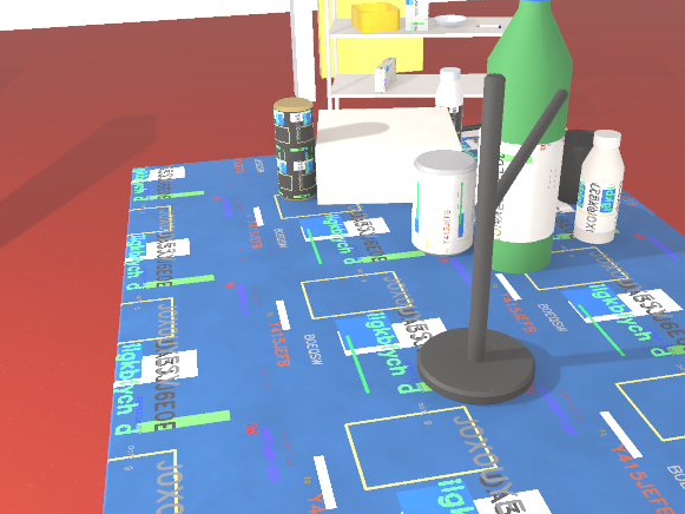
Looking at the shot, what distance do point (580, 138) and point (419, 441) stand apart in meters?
0.58

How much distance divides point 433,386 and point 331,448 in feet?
0.38

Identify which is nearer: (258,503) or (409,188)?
(258,503)

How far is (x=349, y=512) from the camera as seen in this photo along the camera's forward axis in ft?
1.96

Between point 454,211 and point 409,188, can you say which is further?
point 409,188

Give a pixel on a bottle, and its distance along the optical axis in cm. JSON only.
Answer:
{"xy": [600, 189], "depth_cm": 93.6}

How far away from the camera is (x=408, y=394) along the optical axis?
2.363 feet

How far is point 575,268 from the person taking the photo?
3.009ft

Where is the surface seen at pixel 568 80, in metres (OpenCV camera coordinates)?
(0.234, -0.182, 0.823)

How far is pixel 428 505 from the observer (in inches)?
23.68

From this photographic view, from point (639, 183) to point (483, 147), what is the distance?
7.305ft

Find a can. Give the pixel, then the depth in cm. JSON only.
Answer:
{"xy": [295, 149], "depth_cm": 106.1}

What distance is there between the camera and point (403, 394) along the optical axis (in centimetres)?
72.0

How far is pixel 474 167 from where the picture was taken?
0.91 metres

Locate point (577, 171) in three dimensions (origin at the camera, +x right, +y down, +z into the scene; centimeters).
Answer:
(30.7, -11.2, 104.2)

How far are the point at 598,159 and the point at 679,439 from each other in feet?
1.24

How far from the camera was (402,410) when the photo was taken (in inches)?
27.56

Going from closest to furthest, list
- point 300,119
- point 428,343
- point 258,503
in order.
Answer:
point 258,503
point 428,343
point 300,119

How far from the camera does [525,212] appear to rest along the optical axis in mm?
873
